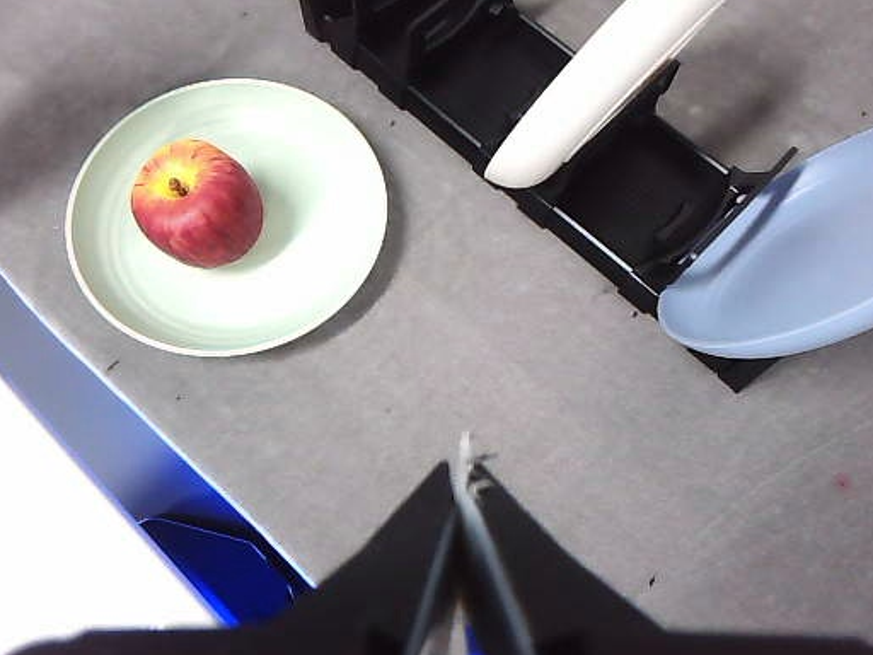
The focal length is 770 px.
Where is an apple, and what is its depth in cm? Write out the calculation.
Pixel: (196, 205)
Edge pixels: (156, 246), (238, 164)
Apparent size = √((238 - 156)² + (246 - 164)²) = 116 px
True size ≈ 6.8 cm
Depth = focal length · true size / apparent size = 770 · 6.8 / 116 = 45.1 cm
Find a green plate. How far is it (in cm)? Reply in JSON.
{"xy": [304, 202], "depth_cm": 51.9}
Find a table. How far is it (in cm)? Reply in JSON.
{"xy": [466, 355], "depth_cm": 48.8}
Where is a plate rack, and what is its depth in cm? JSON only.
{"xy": [466, 70], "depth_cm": 55.6}
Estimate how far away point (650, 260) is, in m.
0.496
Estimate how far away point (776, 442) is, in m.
0.474
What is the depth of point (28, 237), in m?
0.502
